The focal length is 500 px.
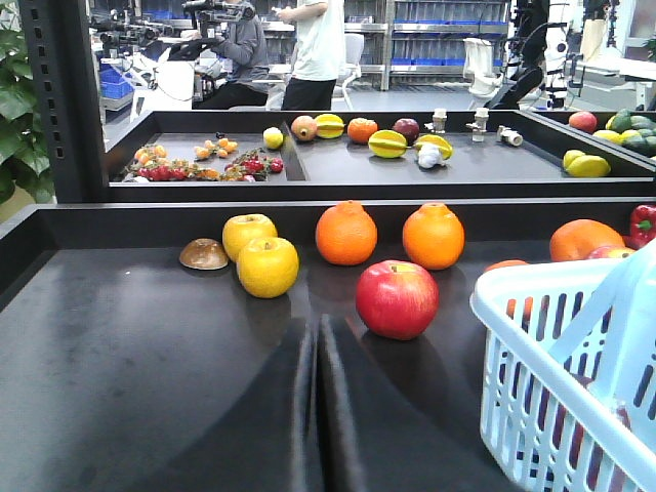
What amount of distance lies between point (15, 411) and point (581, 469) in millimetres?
478

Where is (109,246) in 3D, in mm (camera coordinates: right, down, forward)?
(-338, 38, 829)

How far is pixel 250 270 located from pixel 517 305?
0.350 metres

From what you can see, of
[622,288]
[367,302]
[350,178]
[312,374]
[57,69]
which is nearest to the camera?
[312,374]

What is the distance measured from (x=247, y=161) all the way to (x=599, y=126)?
1205 millimetres

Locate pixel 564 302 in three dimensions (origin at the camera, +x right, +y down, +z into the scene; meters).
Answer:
(0.222, 0.072, 0.459)

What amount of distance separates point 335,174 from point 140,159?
48.1 cm

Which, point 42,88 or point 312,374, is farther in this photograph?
point 42,88

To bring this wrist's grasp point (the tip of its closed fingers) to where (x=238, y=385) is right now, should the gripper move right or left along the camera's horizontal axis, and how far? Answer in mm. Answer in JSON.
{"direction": "left", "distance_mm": 81}

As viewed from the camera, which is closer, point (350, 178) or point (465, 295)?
point (465, 295)

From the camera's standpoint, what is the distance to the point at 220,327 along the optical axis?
0.622 meters

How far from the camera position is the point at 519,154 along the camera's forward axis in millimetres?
1435

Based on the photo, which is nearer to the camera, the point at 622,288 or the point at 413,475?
the point at 413,475

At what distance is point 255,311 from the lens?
0.653 meters

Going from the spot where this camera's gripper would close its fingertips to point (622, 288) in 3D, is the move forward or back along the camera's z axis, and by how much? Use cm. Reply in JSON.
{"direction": "forward", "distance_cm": 25.3}

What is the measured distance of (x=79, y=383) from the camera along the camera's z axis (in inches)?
20.46

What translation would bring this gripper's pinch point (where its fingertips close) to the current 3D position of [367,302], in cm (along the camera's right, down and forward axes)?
(5.8, 6.2, 46.0)

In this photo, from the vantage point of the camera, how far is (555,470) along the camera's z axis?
1.115 feet

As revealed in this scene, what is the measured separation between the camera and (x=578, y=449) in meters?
0.318

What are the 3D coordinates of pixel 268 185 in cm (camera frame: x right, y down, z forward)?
(-9.1, -7.0, 93.8)

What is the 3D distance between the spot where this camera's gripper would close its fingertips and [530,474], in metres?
0.343

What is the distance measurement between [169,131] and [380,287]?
1194 millimetres

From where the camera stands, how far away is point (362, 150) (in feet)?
4.777

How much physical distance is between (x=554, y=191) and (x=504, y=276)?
66.0 cm

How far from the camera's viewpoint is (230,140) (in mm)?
1518

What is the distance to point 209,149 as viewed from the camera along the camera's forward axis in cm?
136.5

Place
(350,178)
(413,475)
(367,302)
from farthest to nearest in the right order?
(350,178) > (367,302) > (413,475)
